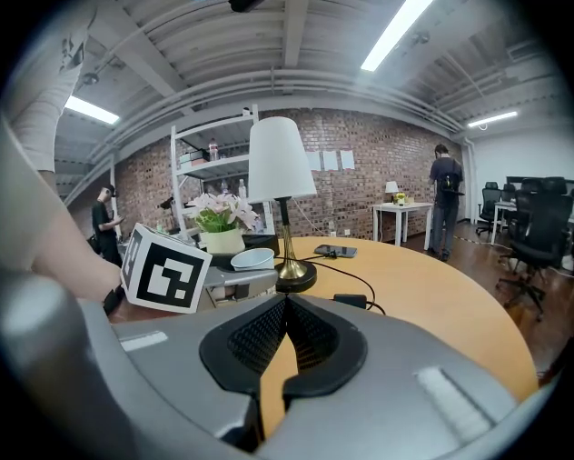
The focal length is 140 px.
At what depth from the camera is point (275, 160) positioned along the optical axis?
24.0 cm

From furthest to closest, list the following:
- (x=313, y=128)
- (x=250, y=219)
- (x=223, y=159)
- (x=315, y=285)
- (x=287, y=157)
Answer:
(x=313, y=128) → (x=223, y=159) → (x=250, y=219) → (x=315, y=285) → (x=287, y=157)

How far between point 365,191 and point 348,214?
1.562ft

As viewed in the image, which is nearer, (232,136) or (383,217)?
(232,136)

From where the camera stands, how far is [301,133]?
5.649 feet

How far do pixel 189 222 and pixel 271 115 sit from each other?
6.630 feet

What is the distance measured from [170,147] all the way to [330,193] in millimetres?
2647

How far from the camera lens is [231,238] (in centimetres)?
38.7

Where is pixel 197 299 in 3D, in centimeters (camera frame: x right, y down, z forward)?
(-9.0, 7.0, 11.6)

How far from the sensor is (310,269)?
340 millimetres

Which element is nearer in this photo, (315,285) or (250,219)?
(315,285)

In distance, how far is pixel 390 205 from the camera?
1.718m

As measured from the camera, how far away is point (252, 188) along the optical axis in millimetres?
273

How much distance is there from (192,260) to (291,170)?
8.42 inches

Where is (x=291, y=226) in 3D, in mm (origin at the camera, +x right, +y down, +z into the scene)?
(59, -46, 1974)

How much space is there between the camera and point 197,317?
7.1 cm

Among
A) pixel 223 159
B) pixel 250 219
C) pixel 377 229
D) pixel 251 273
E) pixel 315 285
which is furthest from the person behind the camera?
pixel 377 229

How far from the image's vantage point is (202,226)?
0.387 m

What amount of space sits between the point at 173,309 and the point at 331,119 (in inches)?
98.71

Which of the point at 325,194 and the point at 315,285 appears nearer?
the point at 315,285

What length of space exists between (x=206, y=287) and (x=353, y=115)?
2745 mm

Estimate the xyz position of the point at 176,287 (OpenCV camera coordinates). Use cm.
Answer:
(-10.3, 5.5, 10.3)

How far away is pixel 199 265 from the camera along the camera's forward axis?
0.389 ft
